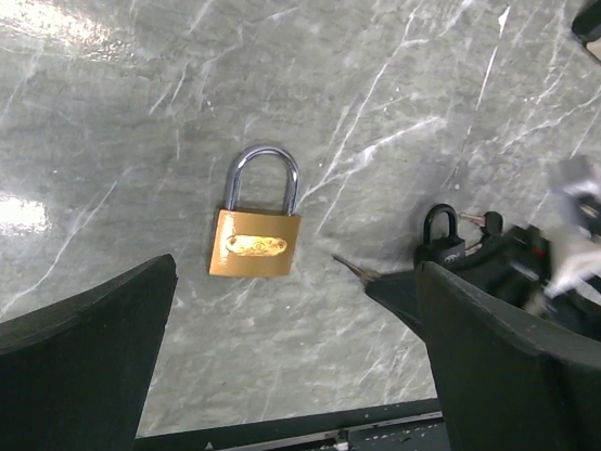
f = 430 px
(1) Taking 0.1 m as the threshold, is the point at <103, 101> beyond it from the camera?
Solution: Yes
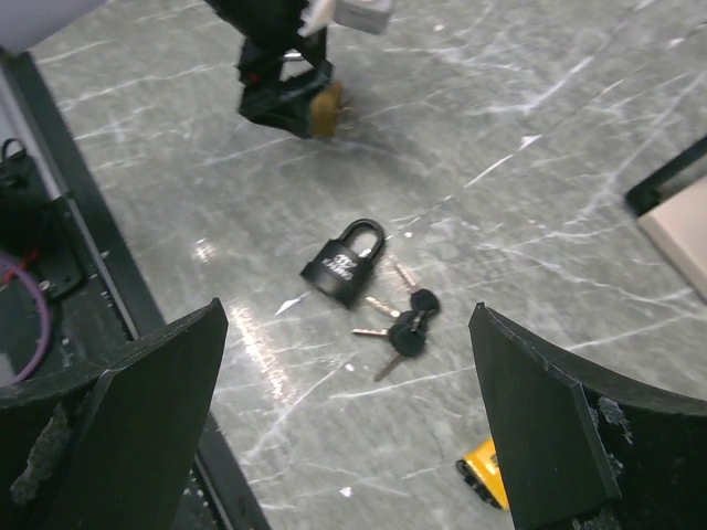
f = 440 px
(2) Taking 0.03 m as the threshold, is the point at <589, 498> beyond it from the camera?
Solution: Yes
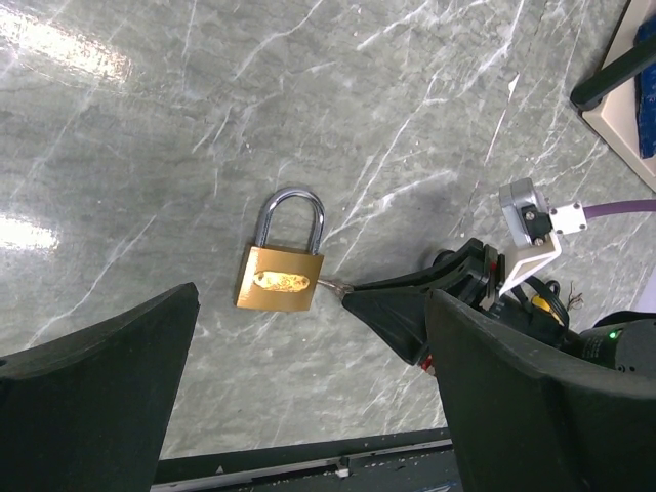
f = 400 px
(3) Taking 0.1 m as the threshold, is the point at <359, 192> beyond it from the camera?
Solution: Yes
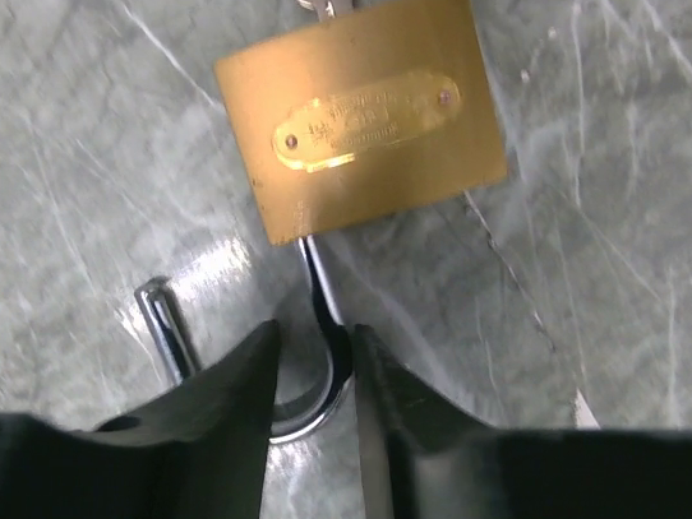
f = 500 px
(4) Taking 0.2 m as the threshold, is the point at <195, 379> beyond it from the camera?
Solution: No
